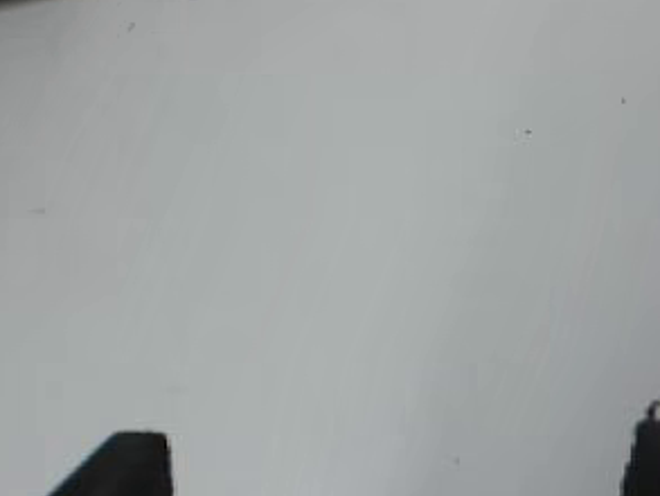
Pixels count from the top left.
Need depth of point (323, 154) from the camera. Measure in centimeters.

Roughly 41.6 cm

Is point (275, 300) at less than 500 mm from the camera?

Yep

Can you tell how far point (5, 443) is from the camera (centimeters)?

Roughly 39.1 cm

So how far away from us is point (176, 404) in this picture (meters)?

Roughly 0.389 m

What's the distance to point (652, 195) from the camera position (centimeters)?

Roughly 39.6 cm

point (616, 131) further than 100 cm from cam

Nope

